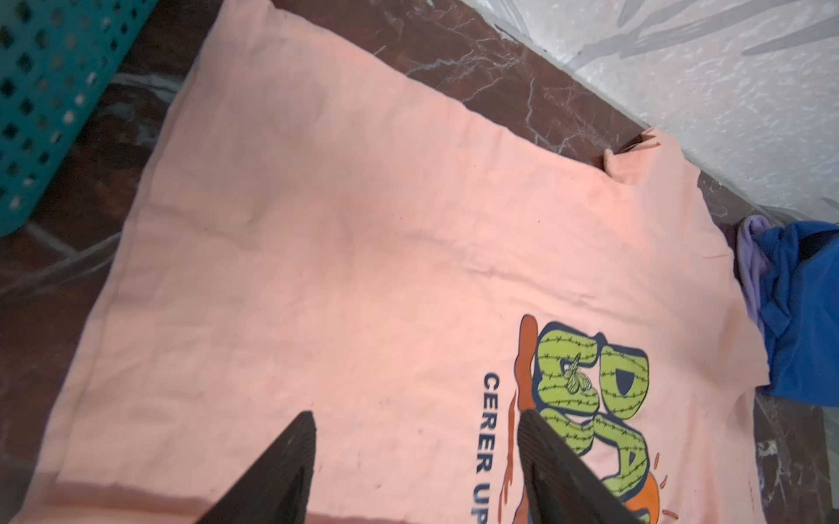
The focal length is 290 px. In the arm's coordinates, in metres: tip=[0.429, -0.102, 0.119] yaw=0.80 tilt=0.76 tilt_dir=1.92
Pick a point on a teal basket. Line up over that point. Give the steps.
Teal basket: pixel (100, 29)
Where the gripper would land: (351, 378)
Offset right in the image ≈ -0.134 m
Offset up in the image ≈ 0.164 m
Image right, in the arm's axes = (cos(yaw), sin(yaw)) = (cos(0.80), sin(0.80)) = (0.697, 0.717)
Image up, in the arm's axes = (-sin(yaw), cos(yaw)) = (-0.717, 0.697)
Move = offset right * image right + offset up * image up = -0.134 * (0.697, 0.717) + 0.164 * (-0.717, 0.697) = (-0.211, 0.018) m
Goal = tip + move = (0.429, -0.102) + (-0.211, 0.018) = (0.218, -0.084) m
Length of the move = sqrt((-0.211)^2 + 0.018^2) = 0.212 m
Lined up already (within 0.02 m)? 0.212 >= 0.02, so no
